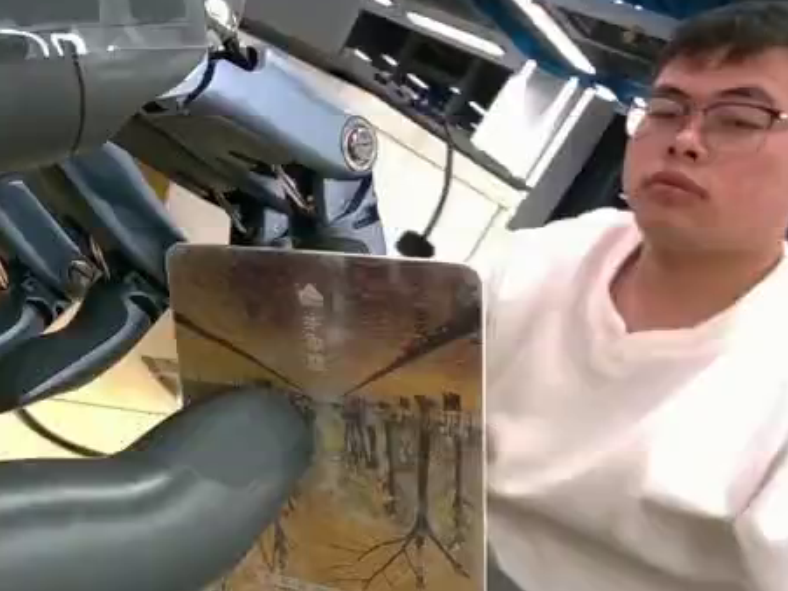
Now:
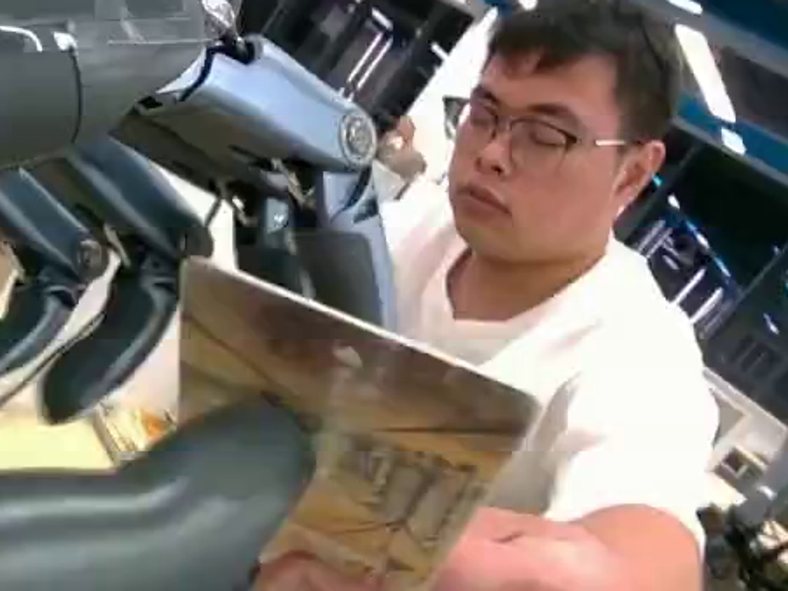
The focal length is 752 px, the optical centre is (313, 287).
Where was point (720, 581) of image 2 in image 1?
out of view
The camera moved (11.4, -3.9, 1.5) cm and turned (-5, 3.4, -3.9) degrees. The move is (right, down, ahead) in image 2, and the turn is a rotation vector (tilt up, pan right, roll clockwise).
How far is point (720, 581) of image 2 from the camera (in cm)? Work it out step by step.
Match in image 1: out of view, so can't triangulate
Depth: about 166.5 cm
